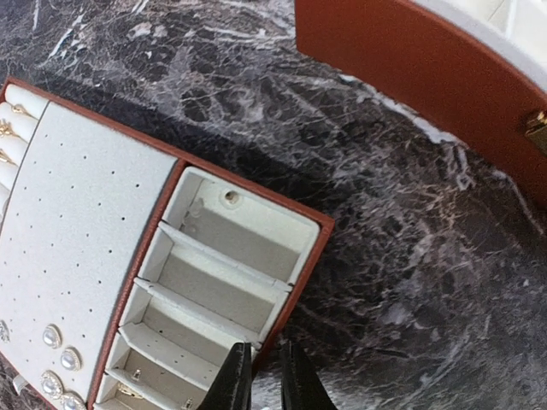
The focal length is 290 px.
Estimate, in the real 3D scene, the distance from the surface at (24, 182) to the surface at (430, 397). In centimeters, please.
Estimated: 23.1cm.
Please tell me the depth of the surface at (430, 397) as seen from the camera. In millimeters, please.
I'd say 107mm.
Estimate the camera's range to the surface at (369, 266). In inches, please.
4.6in or so.
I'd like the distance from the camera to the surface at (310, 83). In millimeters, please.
Its depth is about 127mm.
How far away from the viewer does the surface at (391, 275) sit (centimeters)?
I'd estimate 11.6cm.
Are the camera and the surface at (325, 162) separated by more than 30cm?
No
